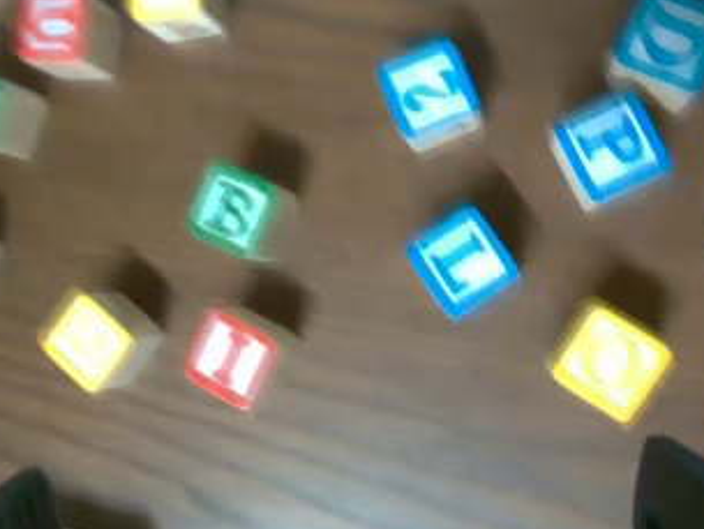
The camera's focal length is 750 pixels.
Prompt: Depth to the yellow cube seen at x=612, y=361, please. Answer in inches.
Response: 10.0 inches

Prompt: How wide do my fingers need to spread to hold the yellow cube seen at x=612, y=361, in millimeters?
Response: 33 millimeters

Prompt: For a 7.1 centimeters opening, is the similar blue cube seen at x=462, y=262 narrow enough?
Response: Yes

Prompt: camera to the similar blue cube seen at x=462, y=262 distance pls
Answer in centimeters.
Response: 26.7 centimeters

